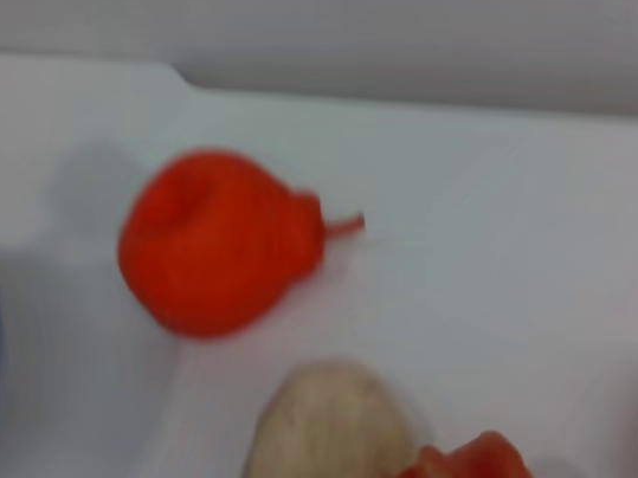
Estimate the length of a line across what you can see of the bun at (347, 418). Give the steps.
Actual span ≈ 5.1 cm
Edge pixels: (259, 418), (407, 418)
Span in pixels = 407 - 259 = 148 px
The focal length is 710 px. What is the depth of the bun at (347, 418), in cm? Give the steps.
Distance = focal length × actual span / span in pixels = 710 × 5.1 / 148 = 24.5 cm
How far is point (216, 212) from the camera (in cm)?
28.7
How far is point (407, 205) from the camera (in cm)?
34.0
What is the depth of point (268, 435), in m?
0.23
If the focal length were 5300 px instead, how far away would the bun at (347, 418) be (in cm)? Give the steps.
Distance = focal length × actual span / span in pixels = 5300 × 5.1 / 148 = 182.6 cm
